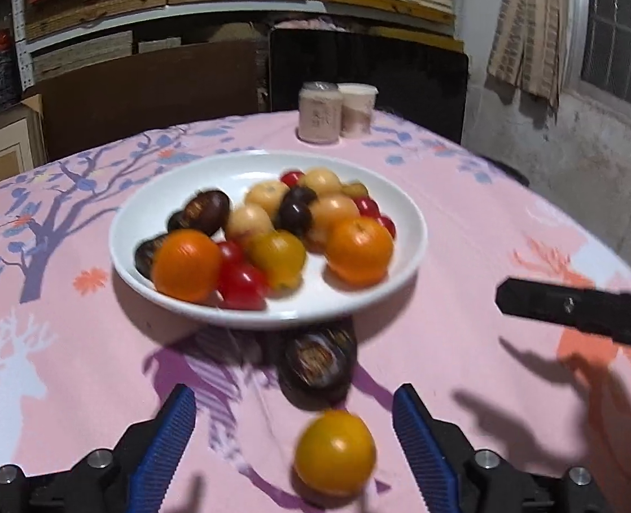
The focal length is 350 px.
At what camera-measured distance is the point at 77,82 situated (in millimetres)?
916

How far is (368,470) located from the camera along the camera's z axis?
12.7 centimetres

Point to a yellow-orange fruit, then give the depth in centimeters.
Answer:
[336, 451], 12.4 centimeters

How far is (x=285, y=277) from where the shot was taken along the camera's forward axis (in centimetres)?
22.2

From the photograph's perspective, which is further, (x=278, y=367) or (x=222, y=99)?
(x=222, y=99)

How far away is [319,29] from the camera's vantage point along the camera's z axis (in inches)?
47.86

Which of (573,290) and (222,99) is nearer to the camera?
(573,290)

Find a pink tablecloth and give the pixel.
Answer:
[467, 246]

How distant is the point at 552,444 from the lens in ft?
0.501

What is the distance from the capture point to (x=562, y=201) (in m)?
1.253

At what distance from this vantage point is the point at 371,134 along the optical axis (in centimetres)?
57.1

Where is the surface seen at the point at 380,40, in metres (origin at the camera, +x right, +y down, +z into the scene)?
(0.279, -0.904, 1.222)

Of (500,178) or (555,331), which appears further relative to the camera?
(500,178)

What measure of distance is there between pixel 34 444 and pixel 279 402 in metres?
0.151

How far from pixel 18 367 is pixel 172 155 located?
0.364 meters

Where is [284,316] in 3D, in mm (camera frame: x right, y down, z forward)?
(-16, 31, 177)

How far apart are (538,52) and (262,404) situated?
1.583m

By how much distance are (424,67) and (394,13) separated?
0.289 meters

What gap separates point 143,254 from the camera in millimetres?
221
